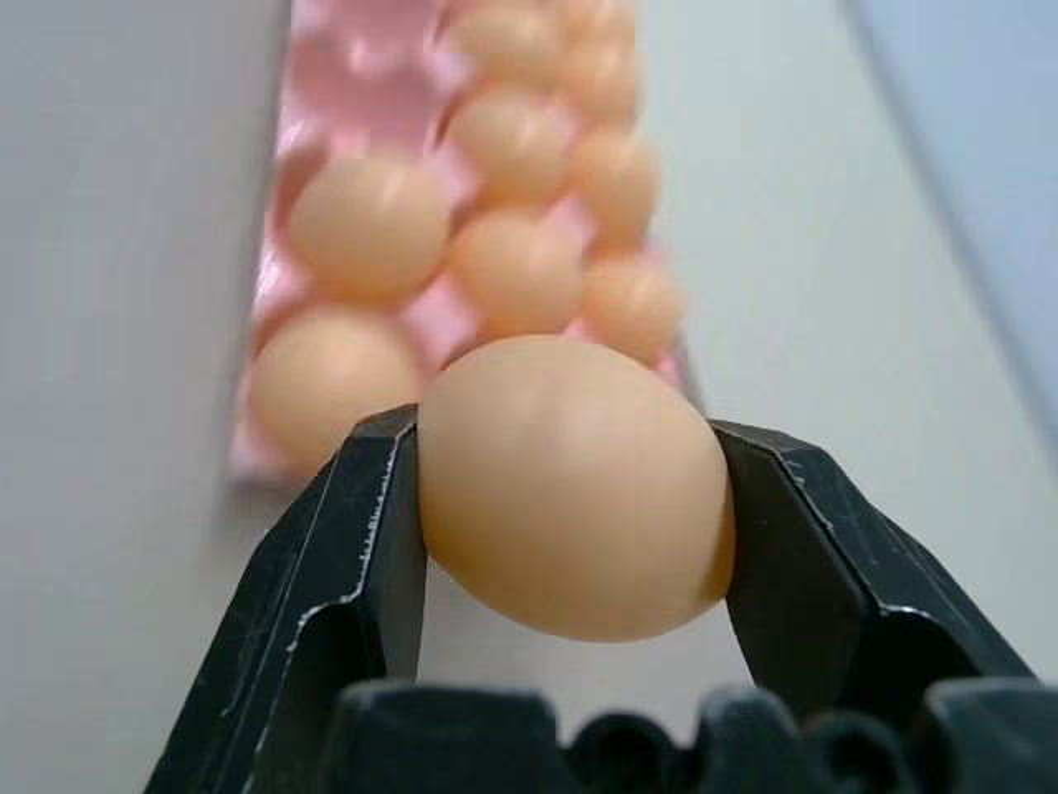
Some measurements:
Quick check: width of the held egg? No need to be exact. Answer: 4 cm
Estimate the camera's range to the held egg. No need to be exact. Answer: 8 cm
